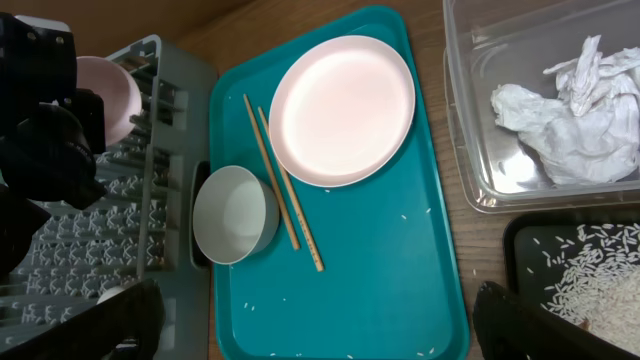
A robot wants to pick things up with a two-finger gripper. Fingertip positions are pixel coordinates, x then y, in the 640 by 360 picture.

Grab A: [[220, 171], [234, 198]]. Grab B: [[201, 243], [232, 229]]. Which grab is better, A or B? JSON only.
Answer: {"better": "A", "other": "blocked"}

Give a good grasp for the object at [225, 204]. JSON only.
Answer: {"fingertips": [[233, 158], [238, 198]]}

